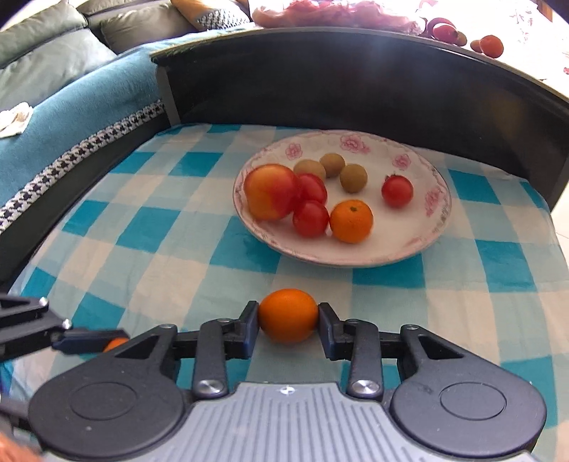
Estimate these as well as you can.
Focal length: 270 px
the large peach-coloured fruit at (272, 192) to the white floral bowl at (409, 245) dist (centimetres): 10.0
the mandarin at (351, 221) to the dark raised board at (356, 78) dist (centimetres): 19.5
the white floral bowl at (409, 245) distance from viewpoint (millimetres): 165
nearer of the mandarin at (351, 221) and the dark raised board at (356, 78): mandarin
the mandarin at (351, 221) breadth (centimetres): 3.2
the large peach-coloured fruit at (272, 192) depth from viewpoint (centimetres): 17.8
